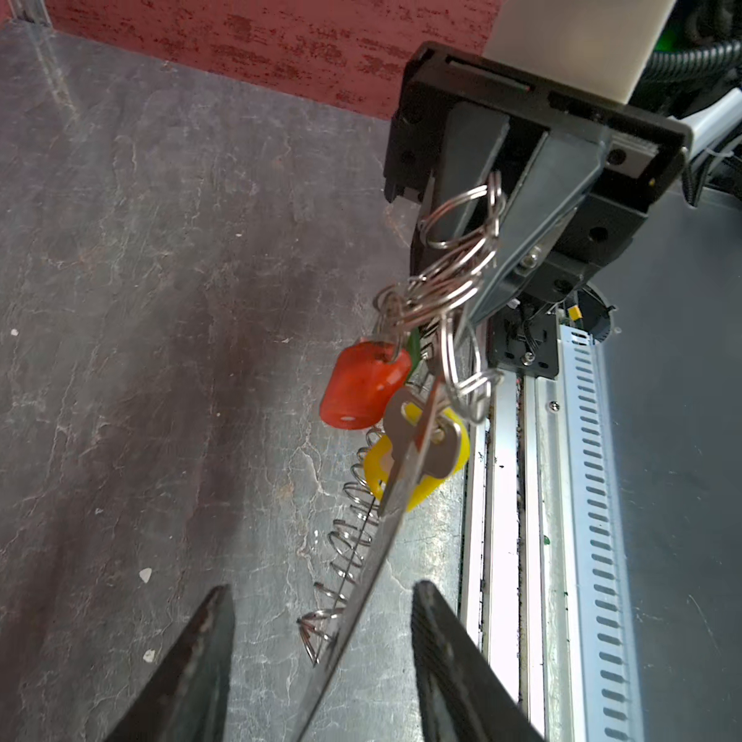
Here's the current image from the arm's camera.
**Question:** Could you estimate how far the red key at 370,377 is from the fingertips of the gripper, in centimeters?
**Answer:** About 5 cm

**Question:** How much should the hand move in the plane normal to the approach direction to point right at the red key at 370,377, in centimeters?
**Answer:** 1 cm to the right, 3 cm up

